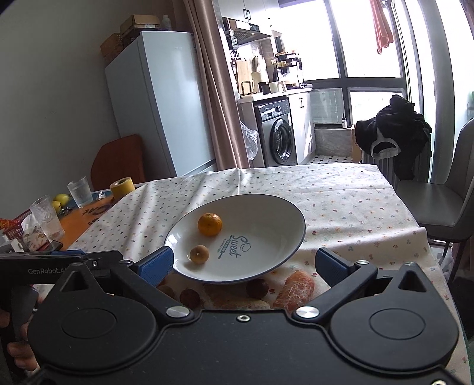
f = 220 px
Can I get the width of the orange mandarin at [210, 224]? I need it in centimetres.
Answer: Around 4.1 cm.
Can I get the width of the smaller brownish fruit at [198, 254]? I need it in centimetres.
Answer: Around 2.8 cm.
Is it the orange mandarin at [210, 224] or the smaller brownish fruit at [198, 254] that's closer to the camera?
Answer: The smaller brownish fruit.
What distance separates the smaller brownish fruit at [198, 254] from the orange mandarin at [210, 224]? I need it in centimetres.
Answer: Around 6.7 cm.
